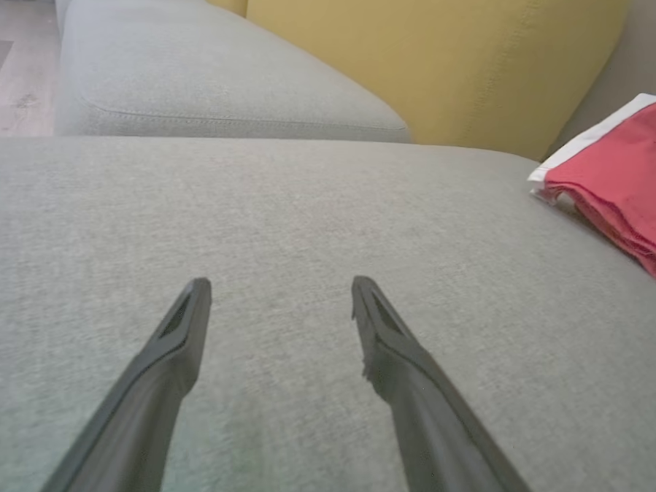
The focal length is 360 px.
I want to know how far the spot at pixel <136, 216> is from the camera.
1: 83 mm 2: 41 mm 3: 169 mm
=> 3
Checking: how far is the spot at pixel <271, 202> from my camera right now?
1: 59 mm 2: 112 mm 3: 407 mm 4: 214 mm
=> 4
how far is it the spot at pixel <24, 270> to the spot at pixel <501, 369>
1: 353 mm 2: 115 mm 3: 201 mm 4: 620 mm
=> 3
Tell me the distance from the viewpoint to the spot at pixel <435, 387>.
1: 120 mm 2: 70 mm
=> 2
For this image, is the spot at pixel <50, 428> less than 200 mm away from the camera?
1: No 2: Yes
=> 2
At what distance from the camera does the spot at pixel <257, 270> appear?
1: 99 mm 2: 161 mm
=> 2
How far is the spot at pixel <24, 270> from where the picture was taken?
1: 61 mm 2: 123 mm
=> 2
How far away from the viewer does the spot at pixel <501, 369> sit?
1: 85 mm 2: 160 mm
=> 2
